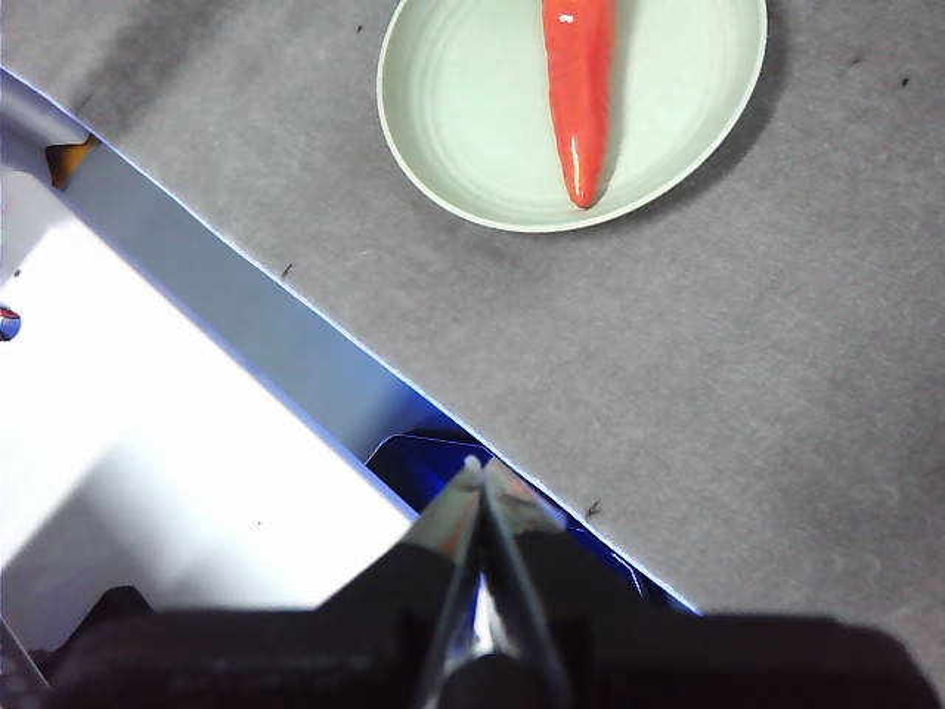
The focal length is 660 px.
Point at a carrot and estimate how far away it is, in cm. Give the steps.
Pixel: (578, 90)
Edge pixels: (550, 104), (607, 104)
Size in pixels = 607 - 550 = 57 px
True size ~ 2.9 cm
Distance from the camera = focal length * true size / size in pixels = 660 * 2.9 / 57 = 33.6 cm
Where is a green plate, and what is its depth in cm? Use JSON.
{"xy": [474, 118], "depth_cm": 37.2}
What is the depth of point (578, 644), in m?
0.06
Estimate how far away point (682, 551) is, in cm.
29.2
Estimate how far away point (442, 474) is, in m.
1.03
